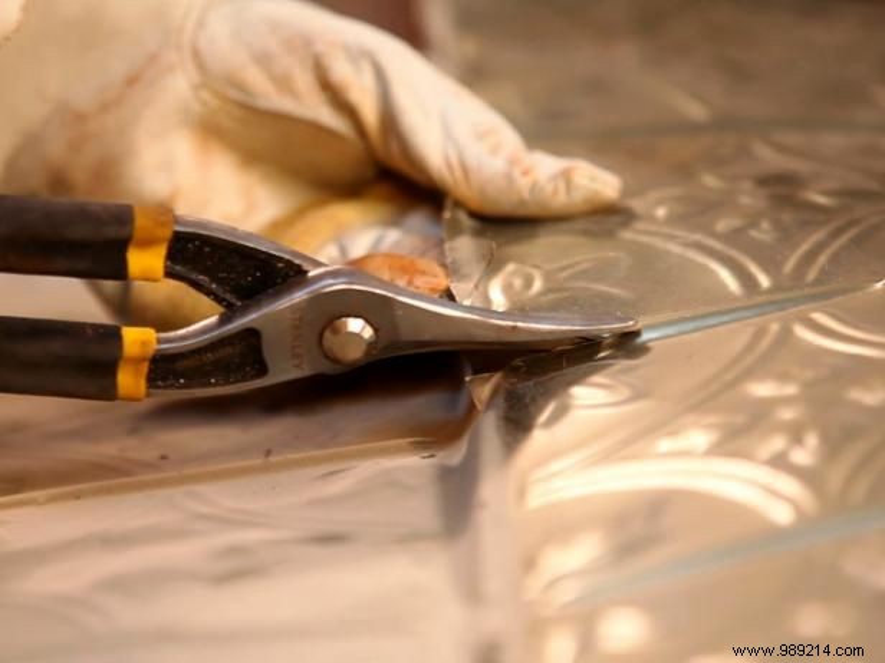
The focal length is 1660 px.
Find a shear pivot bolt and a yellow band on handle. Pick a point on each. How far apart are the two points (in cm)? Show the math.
Shear pivot bolt: at (348, 340), depth: about 50.4 cm
Yellow band on handle: at (150, 243), depth: about 49.2 cm
Gap in the image plane: about 6.5 cm
Depth gap = 50.4 - 49.2 = 1.2 cm
Straight-line distance = sqrt(gap in the image plane^2 + depth gap^2) = sqrt(6.5^2 + 1.2^2) = 6.6 cm
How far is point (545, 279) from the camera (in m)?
0.558
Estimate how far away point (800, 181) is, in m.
0.636
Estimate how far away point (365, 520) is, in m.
0.478
